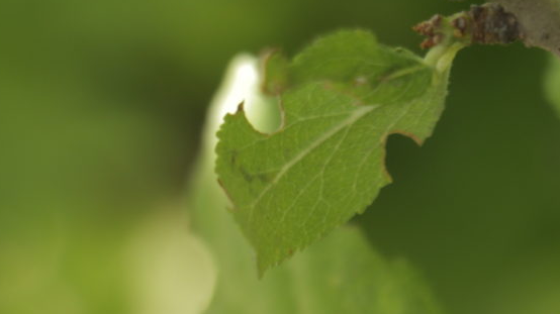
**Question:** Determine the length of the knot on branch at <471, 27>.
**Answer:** 1.2 cm

